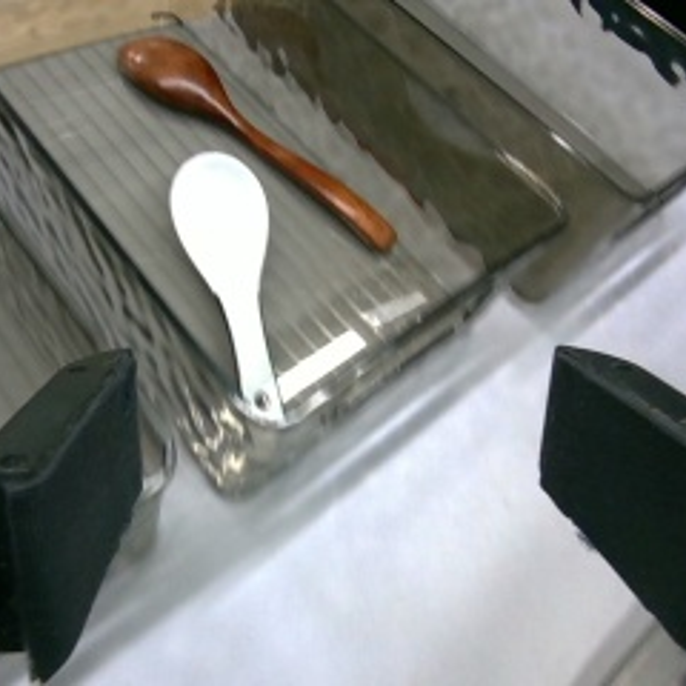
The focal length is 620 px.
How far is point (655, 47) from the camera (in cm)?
33.9
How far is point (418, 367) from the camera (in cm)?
27.7
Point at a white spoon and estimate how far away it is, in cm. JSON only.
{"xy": [215, 198], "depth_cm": 26.8}
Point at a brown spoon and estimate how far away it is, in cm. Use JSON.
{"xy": [161, 64], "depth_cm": 31.6}
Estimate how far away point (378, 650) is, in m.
0.213
